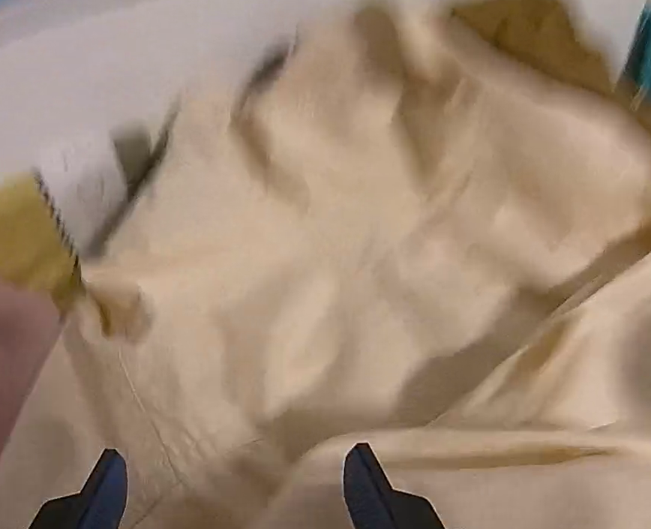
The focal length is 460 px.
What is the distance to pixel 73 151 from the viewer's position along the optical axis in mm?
234

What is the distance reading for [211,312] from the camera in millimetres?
211

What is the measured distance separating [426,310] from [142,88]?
0.205 m

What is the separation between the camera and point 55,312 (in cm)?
20.1

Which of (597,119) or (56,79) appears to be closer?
(56,79)

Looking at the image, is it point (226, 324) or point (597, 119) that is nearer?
point (226, 324)

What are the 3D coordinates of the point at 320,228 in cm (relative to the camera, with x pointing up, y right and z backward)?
(2.0, -0.2, -25.1)

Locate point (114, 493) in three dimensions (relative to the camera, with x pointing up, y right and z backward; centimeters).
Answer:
(-5.2, -4.7, -8.7)

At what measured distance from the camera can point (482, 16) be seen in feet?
0.908

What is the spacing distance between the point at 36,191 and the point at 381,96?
205 millimetres

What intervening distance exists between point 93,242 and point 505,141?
25.9 centimetres

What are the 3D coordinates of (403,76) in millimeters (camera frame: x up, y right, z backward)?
(110, 49, -250)

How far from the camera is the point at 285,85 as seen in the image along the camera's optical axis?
24.6 cm

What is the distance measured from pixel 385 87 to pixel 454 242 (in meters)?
0.095

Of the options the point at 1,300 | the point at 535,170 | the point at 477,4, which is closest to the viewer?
the point at 1,300

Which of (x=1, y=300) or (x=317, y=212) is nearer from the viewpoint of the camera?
(x=1, y=300)

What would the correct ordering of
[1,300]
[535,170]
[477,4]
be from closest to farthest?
[1,300] → [535,170] → [477,4]

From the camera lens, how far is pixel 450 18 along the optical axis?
274 mm

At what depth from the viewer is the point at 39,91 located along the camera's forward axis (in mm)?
206

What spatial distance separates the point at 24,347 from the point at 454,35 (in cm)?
29.9

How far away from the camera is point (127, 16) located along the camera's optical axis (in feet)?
0.698

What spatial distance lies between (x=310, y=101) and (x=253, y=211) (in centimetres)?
6.9

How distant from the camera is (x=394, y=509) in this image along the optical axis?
84 mm
